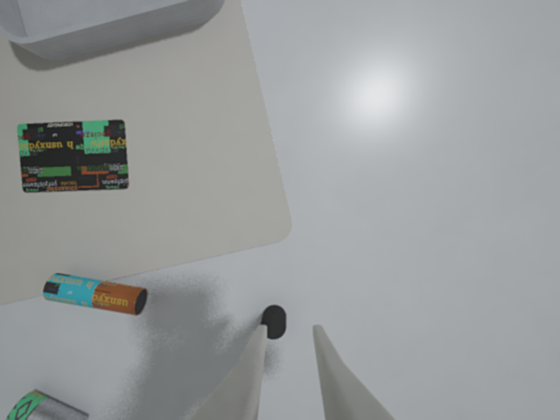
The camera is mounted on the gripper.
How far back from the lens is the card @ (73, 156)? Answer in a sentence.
The estimated depth of the card @ (73, 156) from the camera is 241 millimeters.
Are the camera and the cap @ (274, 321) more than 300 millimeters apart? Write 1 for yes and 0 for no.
0
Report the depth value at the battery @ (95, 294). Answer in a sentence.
In this image, the depth of the battery @ (95, 294) is roughly 227 millimeters.
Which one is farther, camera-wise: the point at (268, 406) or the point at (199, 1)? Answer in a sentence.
Given the point at (268, 406) and the point at (199, 1), the farther one from the lens is the point at (268, 406).
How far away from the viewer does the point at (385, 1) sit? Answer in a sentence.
The point at (385, 1) has a depth from the camera of 229 millimeters.
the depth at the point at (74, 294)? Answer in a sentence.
The distance between the lens and the point at (74, 294) is 227 millimeters.
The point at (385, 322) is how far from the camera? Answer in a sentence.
The camera sees the point at (385, 322) at a depth of 245 millimeters.
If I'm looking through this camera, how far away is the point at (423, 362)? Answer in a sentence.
The camera sees the point at (423, 362) at a depth of 246 millimeters.
